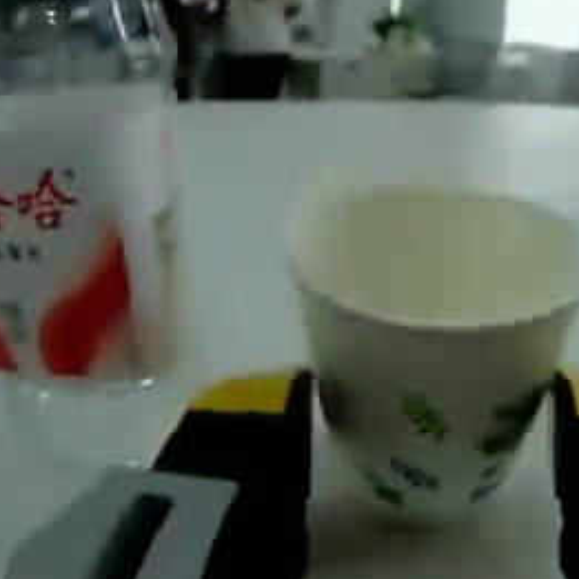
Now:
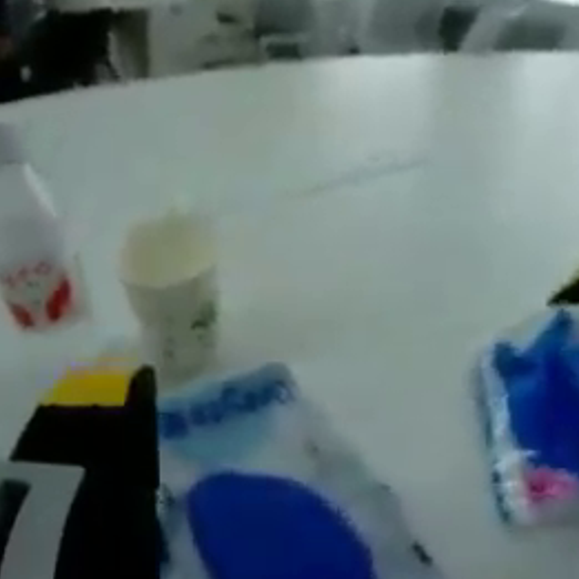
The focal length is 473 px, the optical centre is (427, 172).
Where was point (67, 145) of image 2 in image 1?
[223, 146]
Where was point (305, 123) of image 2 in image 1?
[538, 155]
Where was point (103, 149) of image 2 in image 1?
[271, 154]
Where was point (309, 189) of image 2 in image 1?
[578, 223]
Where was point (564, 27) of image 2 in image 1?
out of view
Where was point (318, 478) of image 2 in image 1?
out of view
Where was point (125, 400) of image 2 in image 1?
on the gripper
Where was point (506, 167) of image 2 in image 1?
out of view
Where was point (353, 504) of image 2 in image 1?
out of view
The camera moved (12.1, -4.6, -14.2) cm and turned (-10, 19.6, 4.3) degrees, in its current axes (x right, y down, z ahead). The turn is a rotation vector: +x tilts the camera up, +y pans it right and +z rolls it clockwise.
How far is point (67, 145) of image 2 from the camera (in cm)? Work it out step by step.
Match in image 1: (223, 146)
Lens distortion: too large to triangulate
Estimated depth ≈ 52.8 cm
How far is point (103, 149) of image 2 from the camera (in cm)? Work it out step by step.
Match in image 1: (271, 154)
Lens distortion: too large to triangulate
Estimated depth ≈ 52.7 cm
